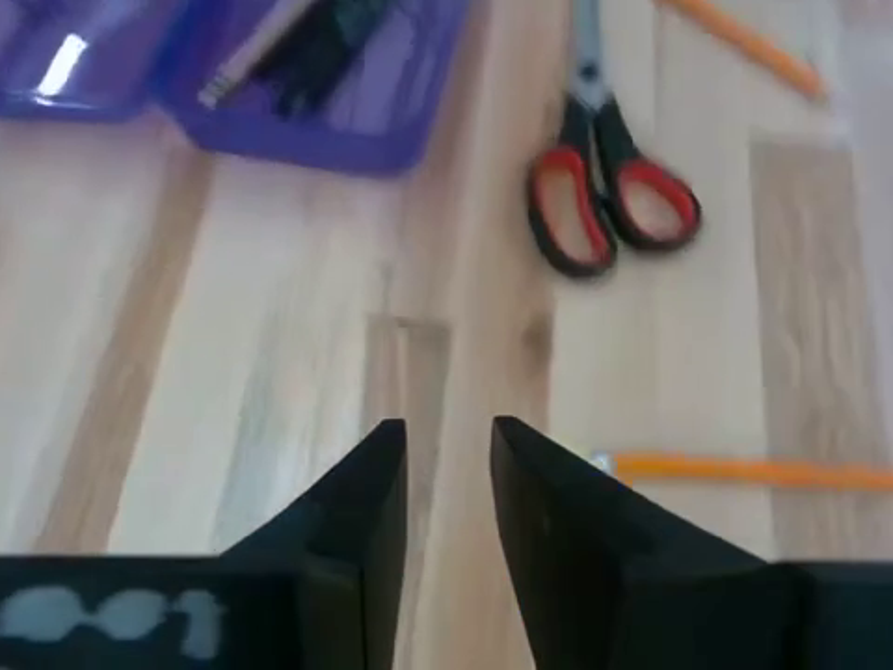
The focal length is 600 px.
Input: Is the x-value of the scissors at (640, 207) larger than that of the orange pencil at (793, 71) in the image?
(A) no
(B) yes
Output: (A) no
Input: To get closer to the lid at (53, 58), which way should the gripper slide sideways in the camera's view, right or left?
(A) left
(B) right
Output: (A) left
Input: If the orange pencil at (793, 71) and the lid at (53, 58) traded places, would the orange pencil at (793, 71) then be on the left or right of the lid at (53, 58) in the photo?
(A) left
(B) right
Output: (A) left
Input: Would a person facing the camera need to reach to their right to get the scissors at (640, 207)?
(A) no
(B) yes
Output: (A) no
